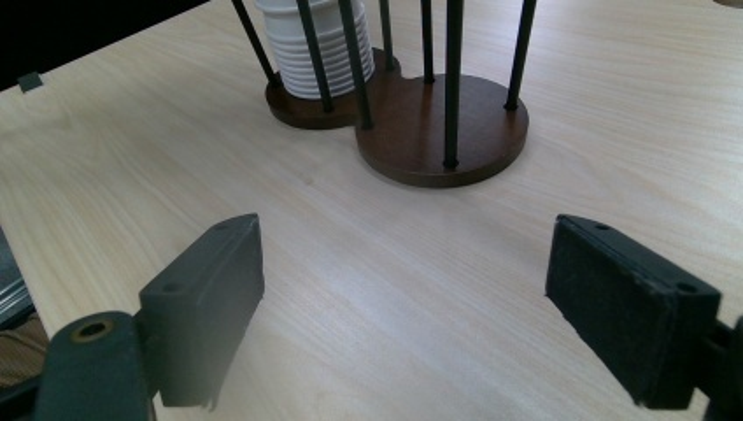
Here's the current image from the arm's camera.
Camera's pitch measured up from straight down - 43 degrees
